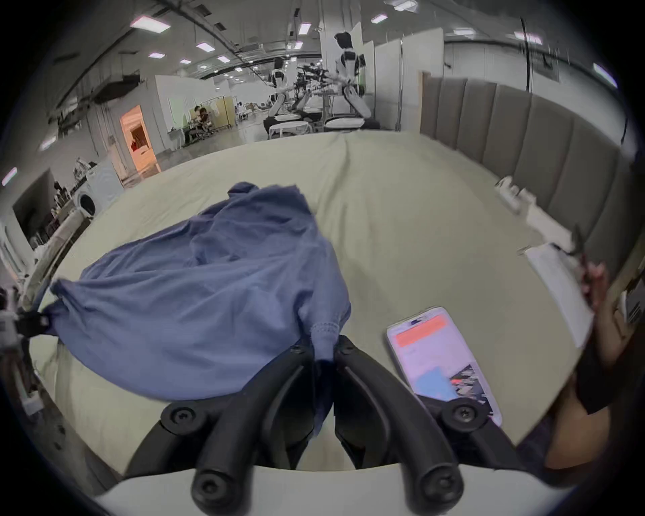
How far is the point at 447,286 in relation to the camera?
0.616ft

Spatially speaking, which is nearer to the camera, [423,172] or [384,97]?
[423,172]

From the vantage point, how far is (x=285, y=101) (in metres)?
2.782

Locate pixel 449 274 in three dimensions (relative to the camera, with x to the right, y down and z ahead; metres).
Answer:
(0.154, 0.019, 0.198)

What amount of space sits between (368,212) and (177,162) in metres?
5.280

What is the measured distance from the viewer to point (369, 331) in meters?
0.163

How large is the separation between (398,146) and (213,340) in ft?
2.404

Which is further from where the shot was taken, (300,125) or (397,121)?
(397,121)

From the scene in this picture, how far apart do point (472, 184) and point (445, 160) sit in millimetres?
178

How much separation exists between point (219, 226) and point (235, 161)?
0.459 metres

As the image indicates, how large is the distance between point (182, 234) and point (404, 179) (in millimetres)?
442

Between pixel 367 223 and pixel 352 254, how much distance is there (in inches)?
2.59

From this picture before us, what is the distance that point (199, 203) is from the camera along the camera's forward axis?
1.166 ft

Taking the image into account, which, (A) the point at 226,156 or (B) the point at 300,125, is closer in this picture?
(A) the point at 226,156

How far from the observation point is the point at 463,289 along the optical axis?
0.181 meters

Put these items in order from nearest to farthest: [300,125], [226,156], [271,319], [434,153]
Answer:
1. [271,319]
2. [434,153]
3. [226,156]
4. [300,125]

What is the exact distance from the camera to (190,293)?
0.158m

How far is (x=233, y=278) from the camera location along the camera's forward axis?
0.168 metres

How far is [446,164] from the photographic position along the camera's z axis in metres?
0.458

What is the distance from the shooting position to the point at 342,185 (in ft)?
1.161

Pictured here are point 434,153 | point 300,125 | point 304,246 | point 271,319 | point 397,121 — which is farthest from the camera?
point 397,121

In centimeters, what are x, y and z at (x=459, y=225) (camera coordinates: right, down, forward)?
(22.4, -5.3, 25.8)

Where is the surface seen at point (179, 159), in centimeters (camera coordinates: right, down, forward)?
(-373.3, -259.4, 364.0)
